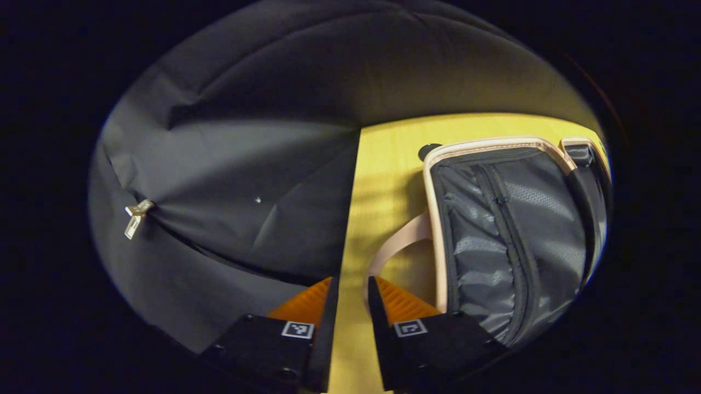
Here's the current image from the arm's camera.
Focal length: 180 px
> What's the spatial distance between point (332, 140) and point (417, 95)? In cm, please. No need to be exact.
23 centimetres
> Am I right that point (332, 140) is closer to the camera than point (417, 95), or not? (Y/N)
N
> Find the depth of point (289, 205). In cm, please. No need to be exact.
44 centimetres
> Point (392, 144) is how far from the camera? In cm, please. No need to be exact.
32 centimetres
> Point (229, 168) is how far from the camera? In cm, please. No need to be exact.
32 centimetres
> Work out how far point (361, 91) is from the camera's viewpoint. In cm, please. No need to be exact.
26 centimetres
